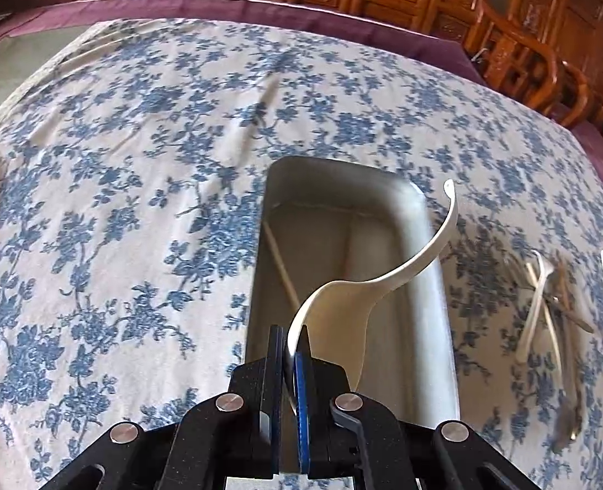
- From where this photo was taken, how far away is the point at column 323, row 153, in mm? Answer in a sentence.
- From where the picture was taken, the point at column 323, row 153 is about 335mm away.
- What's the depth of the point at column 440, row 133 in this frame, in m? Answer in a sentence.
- The point at column 440, row 133 is at a depth of 0.408m.
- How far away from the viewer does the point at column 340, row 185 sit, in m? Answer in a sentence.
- Seen from the camera, the point at column 340, row 185 lies at a depth of 0.270m.
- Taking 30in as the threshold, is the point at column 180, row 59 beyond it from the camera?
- nope
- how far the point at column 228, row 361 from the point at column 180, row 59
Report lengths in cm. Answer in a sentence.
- The distance of the point at column 228, row 361 from the point at column 180, row 59 is about 41.1cm.
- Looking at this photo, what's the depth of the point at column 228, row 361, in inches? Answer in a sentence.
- The estimated depth of the point at column 228, row 361 from the camera is 8.2in.
